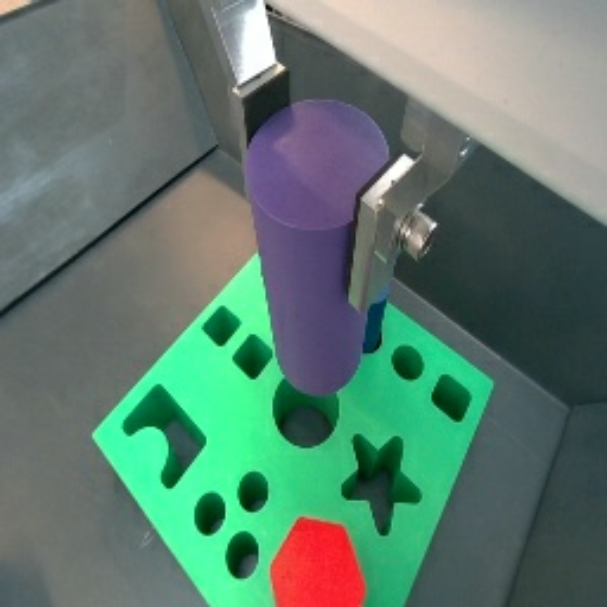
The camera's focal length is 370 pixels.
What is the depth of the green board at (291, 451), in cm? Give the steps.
True size ≈ 24.3 cm
Edges: (135, 387), (440, 512)
Size in the image = sqrt((440 - 135)^2 + (512 - 387)^2) = 330 px
Distance = focal length * true size / size in the image = 370 * 24.3 / 330 = 27.2 cm
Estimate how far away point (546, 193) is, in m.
0.287
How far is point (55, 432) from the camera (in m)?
0.336
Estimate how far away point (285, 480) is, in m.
0.265
